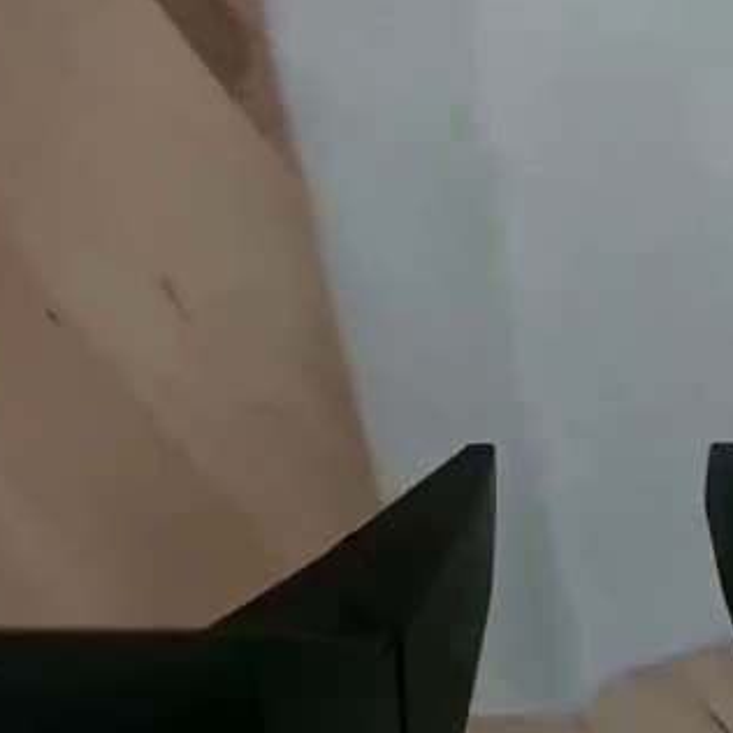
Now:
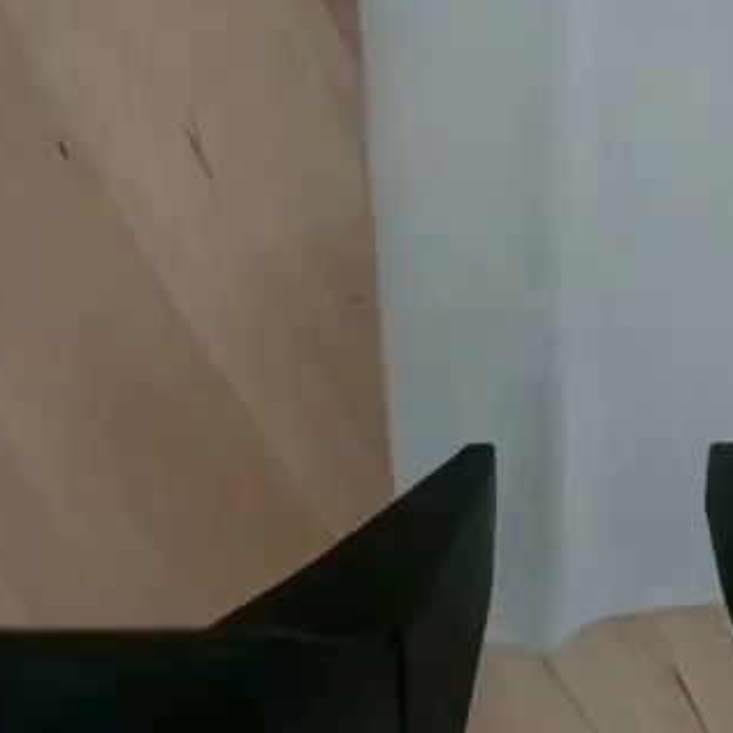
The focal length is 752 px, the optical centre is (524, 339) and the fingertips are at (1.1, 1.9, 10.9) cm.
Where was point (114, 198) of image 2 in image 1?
[103, 352]
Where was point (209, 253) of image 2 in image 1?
[196, 386]
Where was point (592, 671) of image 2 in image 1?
[625, 722]
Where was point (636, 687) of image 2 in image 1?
[673, 731]
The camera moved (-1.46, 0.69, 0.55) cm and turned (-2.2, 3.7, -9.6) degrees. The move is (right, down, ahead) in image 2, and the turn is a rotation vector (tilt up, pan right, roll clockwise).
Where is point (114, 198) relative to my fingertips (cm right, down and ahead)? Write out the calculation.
Match in image 1: (103, 352)
Lens distortion: small
With the camera's turn undone = (103, 352) rotated by (2.2, -3.7, 9.6) degrees = (42, 246)
Disparity in x = 42 − 114 = -72 px
Pixels from centre = 42 − 524 = -482 px
Depth = (focal length × move right − pixels from centre × move ahead) ÷ disparity = (752 × (-1.46) − (-482) × 0.55) ÷ (-72) = (-1097.92 − (-265.1)) ÷ (-72) = -832.82 ÷ (-72) = 11.6 cm
Right of the camera = (x − centre x) × depth ÷ focal length = (114 − 524) × 11.6 ÷ 752 = -6.3 cm
Down from the camera = (y − centre y) × depth ÷ focal length = (198 − 339) × 11.6 ÷ 752 = -2.2 cm
Offset = (right, down, depth) − fingertips = (-6.3, -2.2, 11.6) − (1.1, 1.9, 10.9) = (-7.4, -4.1, 0.7) cm
Would the fingertips close on that exact spot? no
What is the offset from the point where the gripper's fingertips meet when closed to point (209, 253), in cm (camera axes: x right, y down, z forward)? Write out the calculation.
Match in image 1: (196, 386)
Lens distortion: small
With the camera's turn undone = (196, 386) rotated by (2.2, -3.7, 9.6) degrees = (136, 297)
Disparity in x = 136 − 209 = -73 px
Pixels from centre = 136 − 524 = -388 px
Depth = (focal length × move right − pixels from centre × move ahead) ÷ disparity = (752 × (-1.46) − (-388) × 0.55) ÷ (-73) = (-1097.92 − (-213.4)) ÷ (-73) = -884.52 ÷ (-73) = 12.1 cm
Right of the camera = (x − centre x) × depth ÷ focal length = (209 − 524) × 12.1 ÷ 752 = -5.1 cm
Down from the camera = (y − centre y) × depth ÷ focal length = (253 − 339) × 12.1 ÷ 752 = -1.4 cm
Offset = (right, down, depth) − fingertips = (-5.1, -1.4, 12.1) − (1.1, 1.9, 10.9) = (-6.2, -3.3, 1.2) cm
Would the fingertips close on that exact spot? no
